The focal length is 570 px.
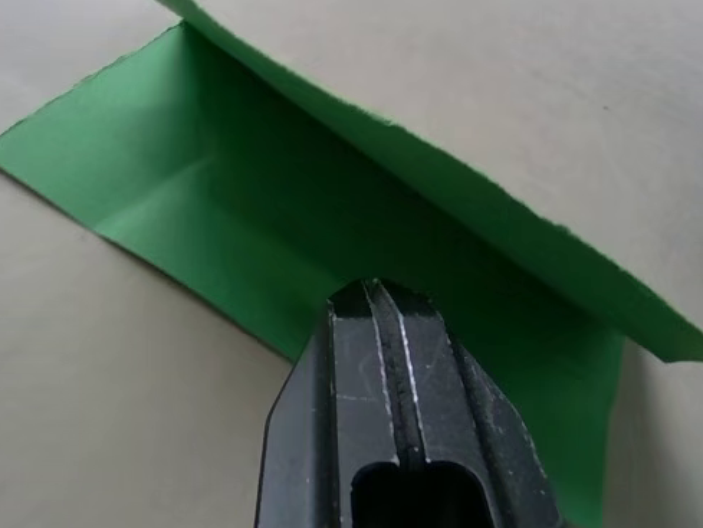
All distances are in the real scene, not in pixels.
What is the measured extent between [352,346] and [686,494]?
0.269ft

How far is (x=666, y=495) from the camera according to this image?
10.8 cm

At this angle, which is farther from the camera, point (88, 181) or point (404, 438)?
point (88, 181)

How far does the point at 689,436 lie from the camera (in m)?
0.118

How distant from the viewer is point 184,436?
93mm

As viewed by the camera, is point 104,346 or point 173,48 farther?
point 173,48

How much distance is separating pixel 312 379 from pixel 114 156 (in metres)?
0.078

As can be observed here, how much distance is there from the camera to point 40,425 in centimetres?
8.8

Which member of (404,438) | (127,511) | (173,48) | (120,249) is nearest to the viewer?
(404,438)

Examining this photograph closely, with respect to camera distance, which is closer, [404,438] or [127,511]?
[404,438]

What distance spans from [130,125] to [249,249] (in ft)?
0.133

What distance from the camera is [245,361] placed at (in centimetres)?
10.3

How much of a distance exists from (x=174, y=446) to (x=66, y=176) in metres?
0.061

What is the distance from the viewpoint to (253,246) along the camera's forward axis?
11.6 cm

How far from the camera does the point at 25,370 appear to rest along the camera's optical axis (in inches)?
3.63

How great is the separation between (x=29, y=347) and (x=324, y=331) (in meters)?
0.055

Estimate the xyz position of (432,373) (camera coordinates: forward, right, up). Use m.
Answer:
(0.067, 0.009, -0.013)

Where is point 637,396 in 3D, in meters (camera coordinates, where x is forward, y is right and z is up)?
(0.119, 0.059, -0.027)

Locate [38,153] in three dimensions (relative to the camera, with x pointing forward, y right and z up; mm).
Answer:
(114, -65, 23)

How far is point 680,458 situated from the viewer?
11.4cm

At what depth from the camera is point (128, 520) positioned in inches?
3.32

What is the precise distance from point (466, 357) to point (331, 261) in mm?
47

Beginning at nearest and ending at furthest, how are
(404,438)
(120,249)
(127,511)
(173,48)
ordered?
(404,438) < (127,511) < (120,249) < (173,48)
